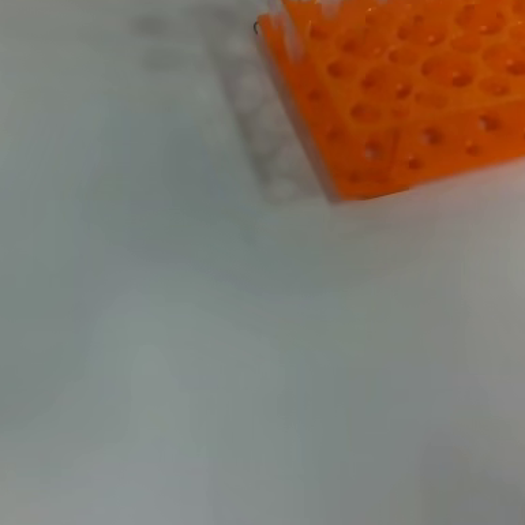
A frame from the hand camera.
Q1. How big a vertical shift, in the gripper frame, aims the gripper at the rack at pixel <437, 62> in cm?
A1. Up: 0.8 centimetres

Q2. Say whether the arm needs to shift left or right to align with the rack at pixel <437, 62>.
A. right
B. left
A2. A. right

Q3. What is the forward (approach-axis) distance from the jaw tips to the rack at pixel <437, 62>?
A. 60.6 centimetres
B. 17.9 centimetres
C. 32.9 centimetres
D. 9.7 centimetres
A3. C. 32.9 centimetres

